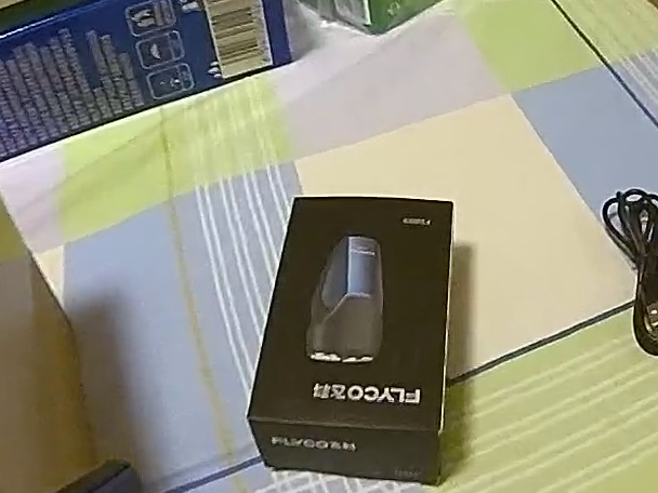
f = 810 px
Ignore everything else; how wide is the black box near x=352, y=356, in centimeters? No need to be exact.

roughly 8 centimeters

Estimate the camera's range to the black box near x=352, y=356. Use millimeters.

roughly 334 millimeters

